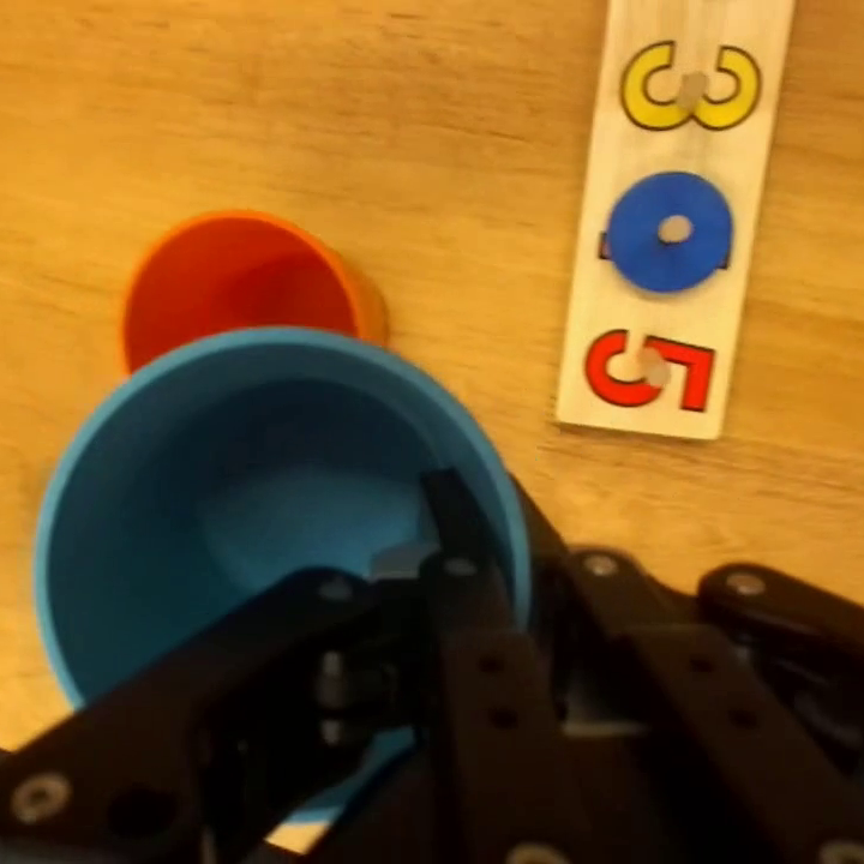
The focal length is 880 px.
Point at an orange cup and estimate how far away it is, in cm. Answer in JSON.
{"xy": [241, 283], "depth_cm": 32.2}
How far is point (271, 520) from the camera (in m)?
0.203
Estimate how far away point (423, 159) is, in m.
0.316
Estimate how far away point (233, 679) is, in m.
0.100
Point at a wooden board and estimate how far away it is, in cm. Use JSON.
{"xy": [691, 149], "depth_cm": 28.4}
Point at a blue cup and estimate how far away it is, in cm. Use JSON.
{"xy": [287, 505], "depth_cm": 20.3}
